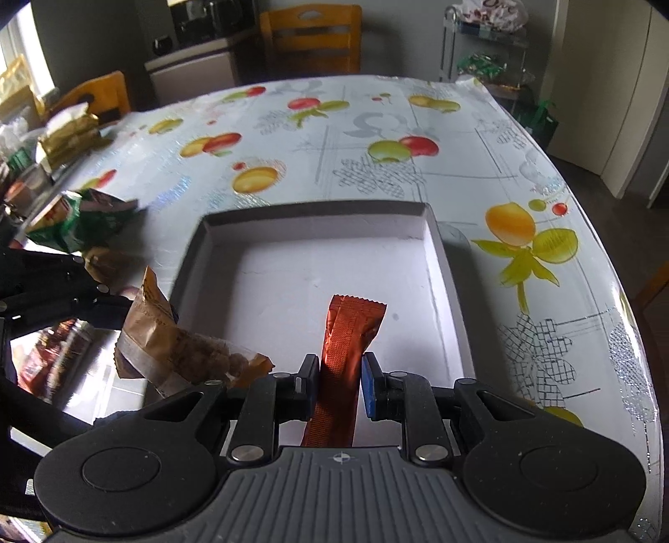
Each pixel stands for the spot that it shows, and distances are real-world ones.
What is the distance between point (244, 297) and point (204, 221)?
0.078 m

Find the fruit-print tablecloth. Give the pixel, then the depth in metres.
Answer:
(376, 125), 0.401 metres

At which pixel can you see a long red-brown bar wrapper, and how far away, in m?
(347, 334), 0.155 m

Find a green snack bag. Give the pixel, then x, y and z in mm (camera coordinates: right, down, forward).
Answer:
[80,219], at (-271, -69, 233)

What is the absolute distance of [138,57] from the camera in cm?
100.5

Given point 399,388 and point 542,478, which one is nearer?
point 542,478

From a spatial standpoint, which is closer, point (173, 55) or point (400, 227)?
point (400, 227)

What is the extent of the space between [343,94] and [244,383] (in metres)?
0.523

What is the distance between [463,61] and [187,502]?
149.9 cm

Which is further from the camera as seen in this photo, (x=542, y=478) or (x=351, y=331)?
(x=351, y=331)

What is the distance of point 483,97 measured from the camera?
1.421ft

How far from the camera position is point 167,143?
44.0cm

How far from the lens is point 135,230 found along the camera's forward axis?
309mm

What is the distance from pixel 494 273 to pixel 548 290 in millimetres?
51

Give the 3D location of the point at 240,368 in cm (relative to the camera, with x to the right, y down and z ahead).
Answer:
(-5.0, 4.0, 14.4)

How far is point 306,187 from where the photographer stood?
1.055ft

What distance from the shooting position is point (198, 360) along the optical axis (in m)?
0.128

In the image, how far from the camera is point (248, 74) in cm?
104.6

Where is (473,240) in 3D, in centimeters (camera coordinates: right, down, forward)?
(12.1, -4.2, 26.5)

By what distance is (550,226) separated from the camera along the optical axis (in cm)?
25.4
